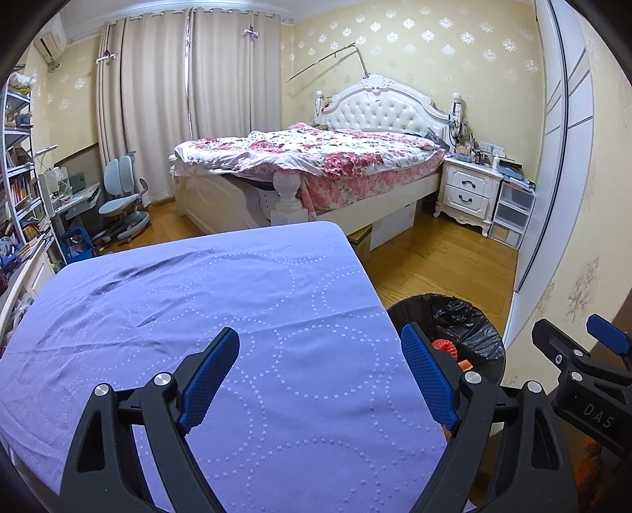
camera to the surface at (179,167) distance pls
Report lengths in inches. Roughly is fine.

64in.

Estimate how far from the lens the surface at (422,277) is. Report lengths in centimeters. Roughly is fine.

128cm.

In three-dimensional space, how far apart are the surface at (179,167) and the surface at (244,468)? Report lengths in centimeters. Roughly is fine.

207cm.

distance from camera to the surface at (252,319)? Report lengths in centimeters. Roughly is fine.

28cm.

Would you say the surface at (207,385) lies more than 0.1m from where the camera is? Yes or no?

No.

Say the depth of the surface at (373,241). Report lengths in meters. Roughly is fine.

1.46m.

